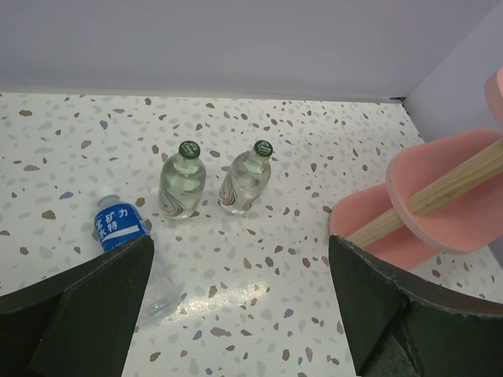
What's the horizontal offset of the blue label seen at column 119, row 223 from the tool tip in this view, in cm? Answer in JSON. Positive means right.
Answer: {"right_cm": -17.9}
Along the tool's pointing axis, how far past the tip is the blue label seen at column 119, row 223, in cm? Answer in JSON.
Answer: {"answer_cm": 16.7}
